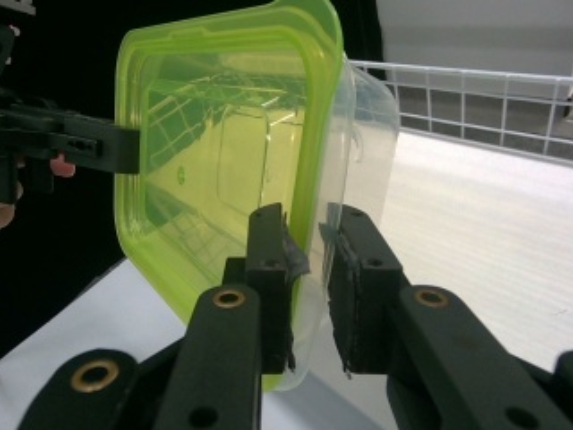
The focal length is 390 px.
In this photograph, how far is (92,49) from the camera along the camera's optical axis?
3.334ft

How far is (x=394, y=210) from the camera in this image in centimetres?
50.1

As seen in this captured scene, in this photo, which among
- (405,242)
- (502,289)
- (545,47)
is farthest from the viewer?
(545,47)

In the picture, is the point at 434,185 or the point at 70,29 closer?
the point at 434,185

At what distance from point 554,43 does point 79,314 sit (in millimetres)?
1864

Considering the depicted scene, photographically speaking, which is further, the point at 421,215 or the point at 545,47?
the point at 545,47

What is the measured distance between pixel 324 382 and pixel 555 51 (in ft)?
5.798

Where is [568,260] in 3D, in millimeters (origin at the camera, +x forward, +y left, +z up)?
(398, -282, -46)

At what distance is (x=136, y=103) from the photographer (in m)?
0.204

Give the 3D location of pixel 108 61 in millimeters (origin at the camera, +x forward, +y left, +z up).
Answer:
(1057, 496, 426)

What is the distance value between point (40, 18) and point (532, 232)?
1106 mm

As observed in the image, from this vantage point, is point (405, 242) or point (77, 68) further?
point (77, 68)

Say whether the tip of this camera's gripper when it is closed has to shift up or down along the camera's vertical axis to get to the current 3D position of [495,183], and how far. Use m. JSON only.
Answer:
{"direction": "up", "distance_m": 0.047}

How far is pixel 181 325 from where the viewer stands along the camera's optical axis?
48.7 cm

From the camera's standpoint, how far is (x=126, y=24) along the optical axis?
1.047 metres

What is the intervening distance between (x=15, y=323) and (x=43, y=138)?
3.862 feet

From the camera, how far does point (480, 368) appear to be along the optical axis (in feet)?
0.170

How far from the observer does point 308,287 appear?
9.4 cm

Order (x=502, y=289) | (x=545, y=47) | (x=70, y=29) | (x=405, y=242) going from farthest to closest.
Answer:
(x=545, y=47) → (x=70, y=29) → (x=405, y=242) → (x=502, y=289)

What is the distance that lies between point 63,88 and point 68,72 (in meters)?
0.045

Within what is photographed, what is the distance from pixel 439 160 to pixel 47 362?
0.594 m

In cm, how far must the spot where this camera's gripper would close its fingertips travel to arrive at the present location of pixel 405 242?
37.3

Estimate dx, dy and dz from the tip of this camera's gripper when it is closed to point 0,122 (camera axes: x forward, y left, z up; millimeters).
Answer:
(61, 136, 51)

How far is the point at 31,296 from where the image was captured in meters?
1.090

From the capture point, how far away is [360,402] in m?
0.350

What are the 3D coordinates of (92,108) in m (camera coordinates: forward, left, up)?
(1.079, 0.553, 0.303)

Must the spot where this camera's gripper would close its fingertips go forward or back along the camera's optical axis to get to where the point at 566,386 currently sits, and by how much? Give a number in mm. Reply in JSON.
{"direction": "back", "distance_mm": 60}
